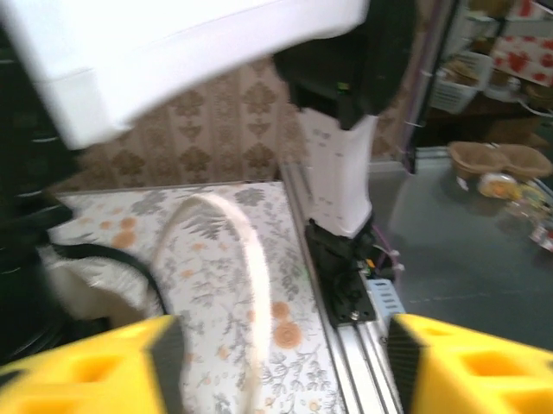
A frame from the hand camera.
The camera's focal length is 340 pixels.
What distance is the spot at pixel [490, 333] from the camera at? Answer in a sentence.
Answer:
It's 49.0 cm away.
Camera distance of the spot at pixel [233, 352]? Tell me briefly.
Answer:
Depth: 45.2 cm.
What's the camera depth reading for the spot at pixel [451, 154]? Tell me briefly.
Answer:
Looks like 76.0 cm.
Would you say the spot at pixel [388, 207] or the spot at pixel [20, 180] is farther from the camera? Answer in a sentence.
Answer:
That would be the spot at pixel [388, 207].
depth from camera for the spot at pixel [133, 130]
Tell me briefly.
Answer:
Depth: 67.1 cm.
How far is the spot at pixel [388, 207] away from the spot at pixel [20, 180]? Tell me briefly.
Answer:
About 65.8 cm.
